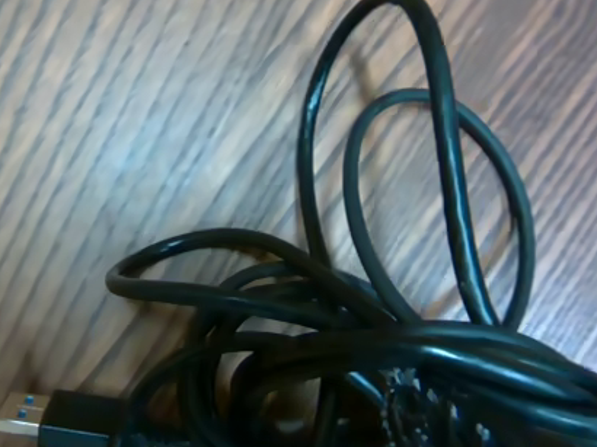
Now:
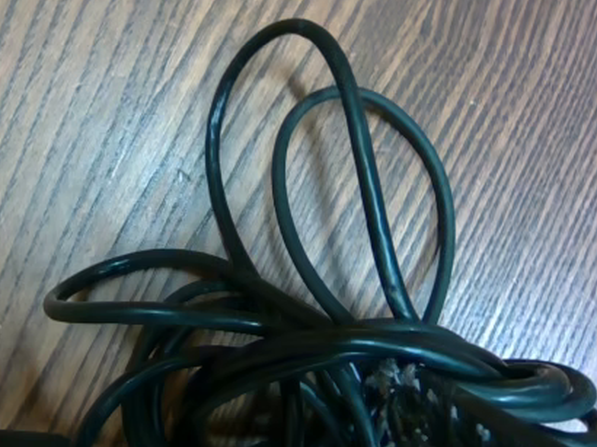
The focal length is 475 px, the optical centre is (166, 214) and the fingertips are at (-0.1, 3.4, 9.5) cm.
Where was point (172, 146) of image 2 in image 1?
[278, 112]
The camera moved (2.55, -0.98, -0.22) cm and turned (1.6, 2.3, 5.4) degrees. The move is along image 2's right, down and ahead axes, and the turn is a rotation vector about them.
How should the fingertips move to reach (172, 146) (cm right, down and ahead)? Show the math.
Same point in image 1: (278, 112)
Lens distortion: small
With the camera's turn undone = (278, 112) rotated by (-1.6, -2.3, -5.4) degrees = (248, 118)
Disparity in x = 248 - 172 = 76 px
Pixels from centre = 248 - 166 = 82 px
Depth = (focal length * move right - pixels from centre * move ahead) / disparity = (475 * 2.55 - 82 * (-0.22)) / 76 = (1211.25 - (-18.04)) / 76 = 1229.29 / 76 = 16.2 cm
Right of the camera = (x - centre x) * depth / focal length = (172 - 166) * 16.2 / 475 = 0.2 cm
Down from the camera = (y - centre y) * depth / focal length = (146 - 214) * 16.2 / 475 = -2.3 cm
Offset = (right, down, depth) - fingertips = (0.2, -2.3, 16.2) - (-0.1, 3.4, 9.5) = (0.3, -5.7, 6.7) cm
Would closing now pinch that exact spot? no
